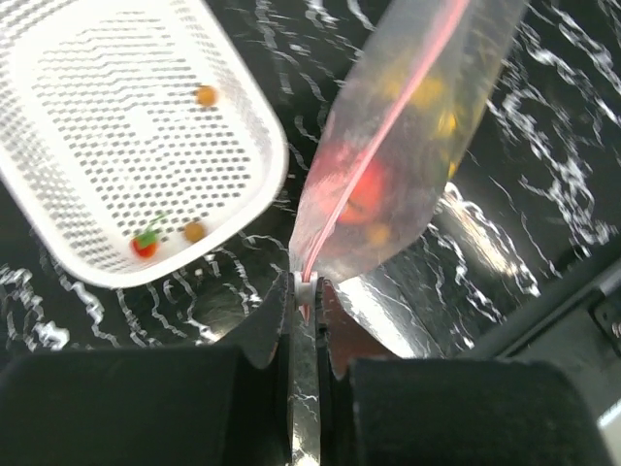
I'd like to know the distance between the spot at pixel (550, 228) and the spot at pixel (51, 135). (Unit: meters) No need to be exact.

approx. 0.61 meters

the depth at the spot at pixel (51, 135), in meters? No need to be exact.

approx. 0.43 meters

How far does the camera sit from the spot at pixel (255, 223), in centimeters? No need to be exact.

approx. 44 centimeters

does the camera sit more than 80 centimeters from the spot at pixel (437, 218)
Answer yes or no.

no

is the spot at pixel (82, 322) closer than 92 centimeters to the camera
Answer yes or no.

yes

